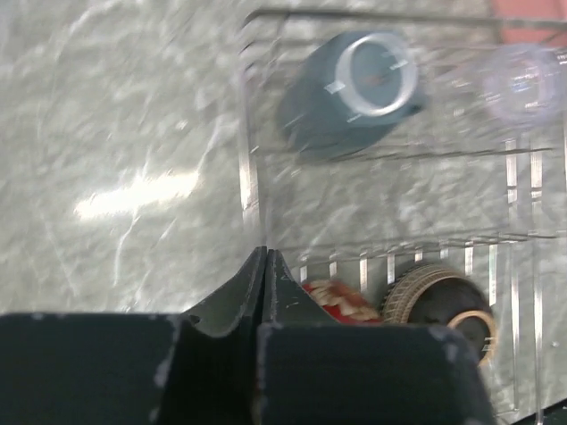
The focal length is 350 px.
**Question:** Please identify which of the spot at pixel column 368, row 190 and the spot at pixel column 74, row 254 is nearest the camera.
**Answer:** The spot at pixel column 74, row 254

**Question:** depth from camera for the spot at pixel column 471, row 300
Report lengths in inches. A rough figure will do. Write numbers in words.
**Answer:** Twelve inches

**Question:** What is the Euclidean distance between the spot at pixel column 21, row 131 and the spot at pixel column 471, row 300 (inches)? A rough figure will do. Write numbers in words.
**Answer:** Sixteen inches

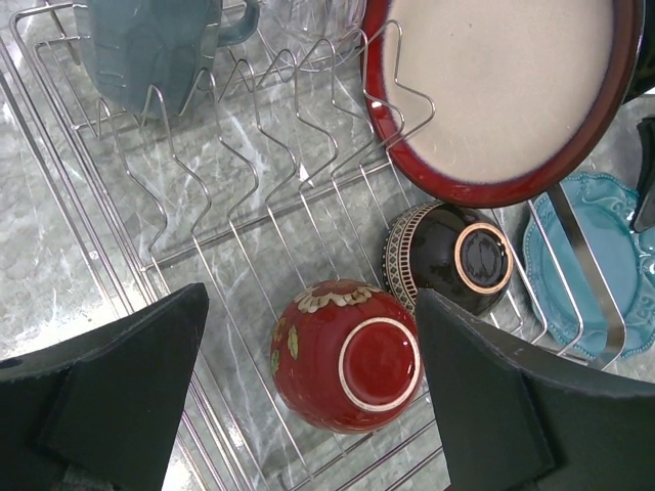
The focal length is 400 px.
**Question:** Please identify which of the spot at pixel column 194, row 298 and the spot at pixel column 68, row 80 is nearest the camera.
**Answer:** The spot at pixel column 194, row 298

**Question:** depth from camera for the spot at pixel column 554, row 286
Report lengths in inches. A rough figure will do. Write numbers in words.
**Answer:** Seventeen inches

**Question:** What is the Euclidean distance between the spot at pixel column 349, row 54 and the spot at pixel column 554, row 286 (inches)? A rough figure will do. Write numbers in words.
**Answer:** Thirteen inches

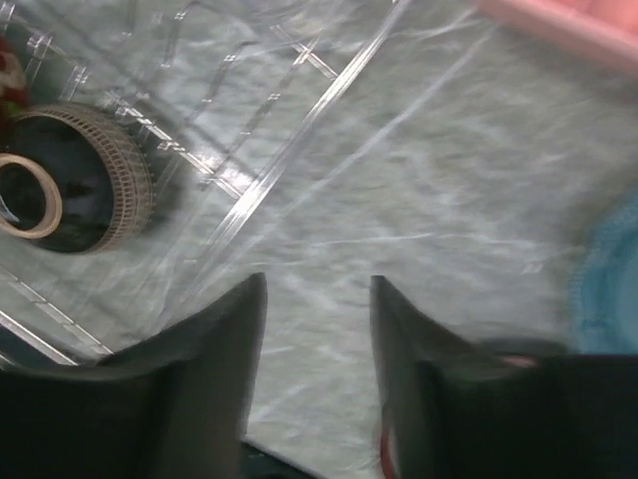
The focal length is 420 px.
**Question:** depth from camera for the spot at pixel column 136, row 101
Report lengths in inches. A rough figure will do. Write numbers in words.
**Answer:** Thirteen inches

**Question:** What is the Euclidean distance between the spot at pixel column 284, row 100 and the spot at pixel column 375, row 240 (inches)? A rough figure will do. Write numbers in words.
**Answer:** Five inches

